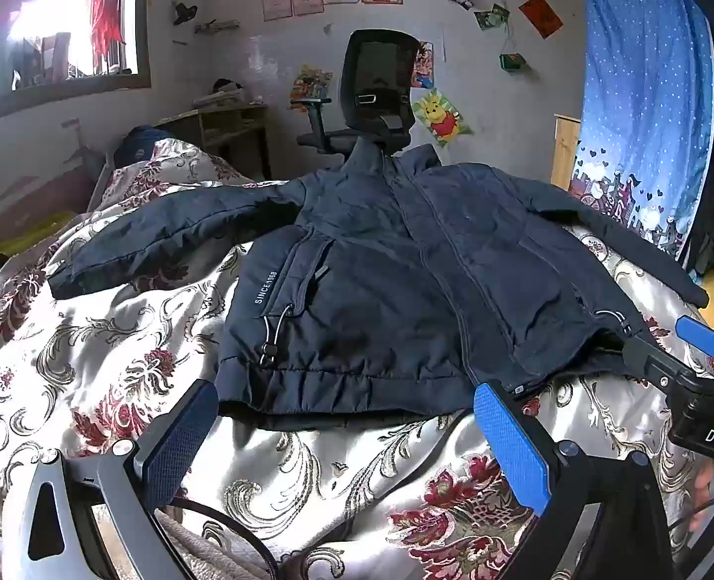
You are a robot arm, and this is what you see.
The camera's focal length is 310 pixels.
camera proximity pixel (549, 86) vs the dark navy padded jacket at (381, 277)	dark navy padded jacket at (381, 277)
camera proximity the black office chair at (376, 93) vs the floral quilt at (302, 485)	floral quilt
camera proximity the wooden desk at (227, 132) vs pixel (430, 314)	pixel (430, 314)
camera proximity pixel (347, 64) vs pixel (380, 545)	pixel (380, 545)
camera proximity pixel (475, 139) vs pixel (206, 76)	pixel (206, 76)
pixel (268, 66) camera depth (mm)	1571
